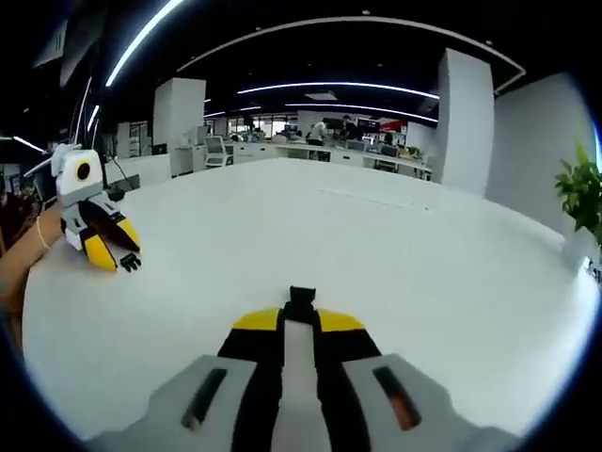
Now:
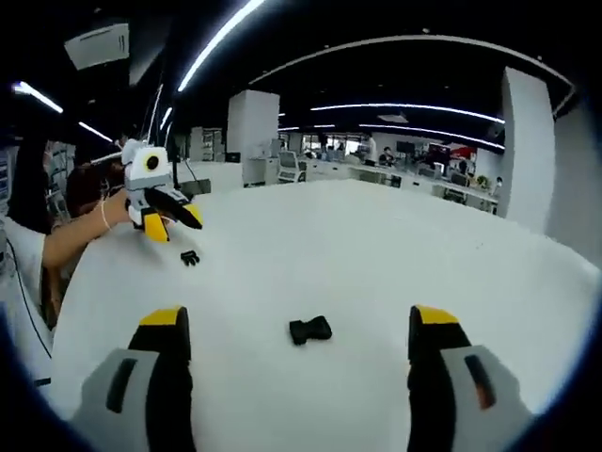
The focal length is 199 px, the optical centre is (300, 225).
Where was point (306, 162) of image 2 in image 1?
[232, 145]
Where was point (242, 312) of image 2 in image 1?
[193, 312]
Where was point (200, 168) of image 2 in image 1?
[129, 164]
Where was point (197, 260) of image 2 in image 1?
[138, 263]
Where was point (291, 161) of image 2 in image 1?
[217, 146]
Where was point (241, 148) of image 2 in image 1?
[167, 139]
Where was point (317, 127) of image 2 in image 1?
[243, 110]
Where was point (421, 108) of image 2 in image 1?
[352, 86]
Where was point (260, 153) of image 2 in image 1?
[186, 142]
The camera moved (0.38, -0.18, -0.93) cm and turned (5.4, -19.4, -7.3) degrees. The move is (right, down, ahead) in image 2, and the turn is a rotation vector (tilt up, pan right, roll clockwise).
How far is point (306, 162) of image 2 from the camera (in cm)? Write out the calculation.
Match in image 1: (232, 145)
Lens distortion: too large to triangulate
Depth ~ 317.0 cm
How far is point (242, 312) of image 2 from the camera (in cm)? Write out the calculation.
Match in image 1: (193, 312)
Lens distortion: too large to triangulate
Depth ~ 14.9 cm
